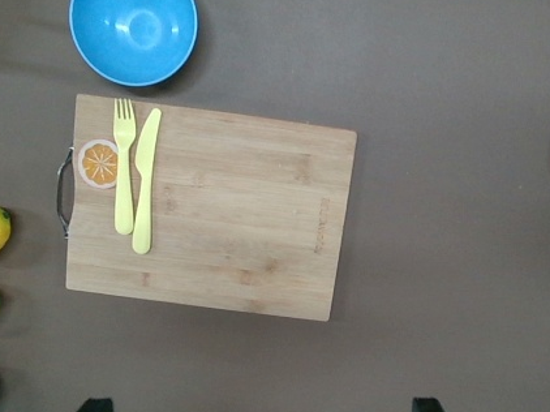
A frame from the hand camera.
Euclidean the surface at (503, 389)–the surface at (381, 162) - 34.7 cm.
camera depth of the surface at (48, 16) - 59.7 cm.
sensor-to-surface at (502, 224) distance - 62.0 cm.
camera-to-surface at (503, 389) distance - 65.1 cm.
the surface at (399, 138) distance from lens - 60.8 cm.
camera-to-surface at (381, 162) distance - 61.2 cm.
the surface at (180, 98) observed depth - 60.7 cm.
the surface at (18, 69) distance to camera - 60.7 cm.
